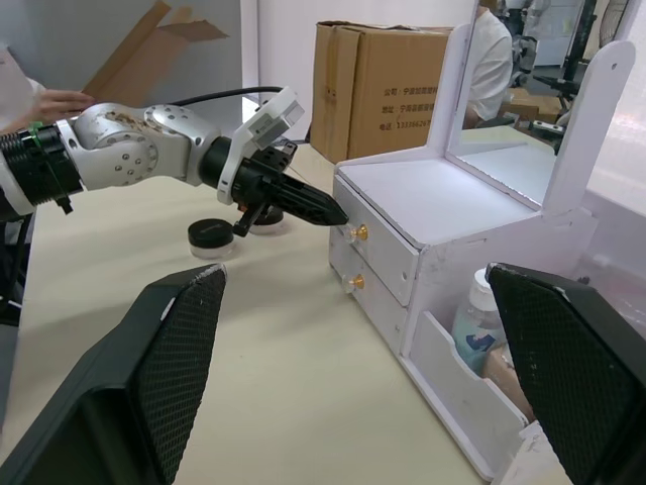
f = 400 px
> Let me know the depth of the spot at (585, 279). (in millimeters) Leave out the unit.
342
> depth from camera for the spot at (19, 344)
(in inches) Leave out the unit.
12.8
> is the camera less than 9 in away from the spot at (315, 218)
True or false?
false
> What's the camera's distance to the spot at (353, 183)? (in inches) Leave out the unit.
13.9
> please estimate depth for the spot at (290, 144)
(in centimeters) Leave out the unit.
38.8
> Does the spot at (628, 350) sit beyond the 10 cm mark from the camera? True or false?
false
